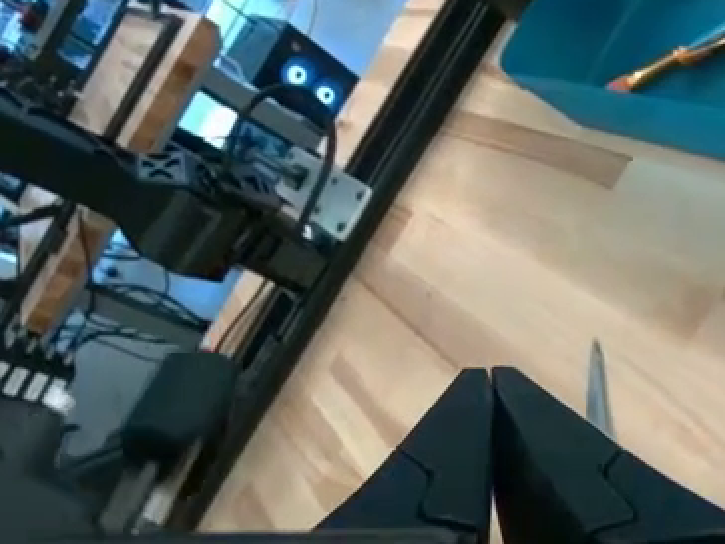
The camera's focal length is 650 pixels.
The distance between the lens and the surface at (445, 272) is 46.4 centimetres.
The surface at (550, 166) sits 42.2 centimetres from the camera.
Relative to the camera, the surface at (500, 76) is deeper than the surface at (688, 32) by 13.4 centimetres.
